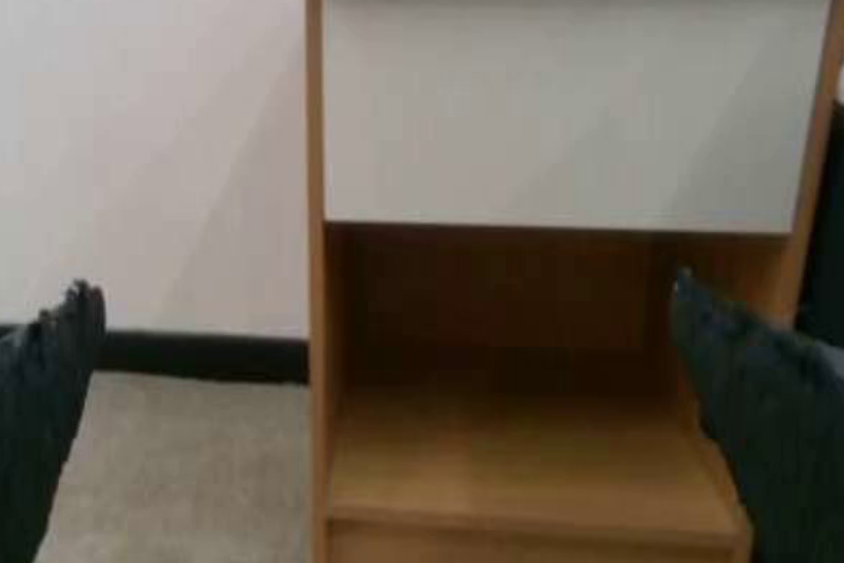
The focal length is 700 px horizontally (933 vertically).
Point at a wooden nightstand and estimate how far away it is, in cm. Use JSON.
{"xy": [556, 123], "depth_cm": 51.3}
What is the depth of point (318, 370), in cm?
60.7
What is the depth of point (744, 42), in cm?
47.9
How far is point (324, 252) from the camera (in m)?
0.584
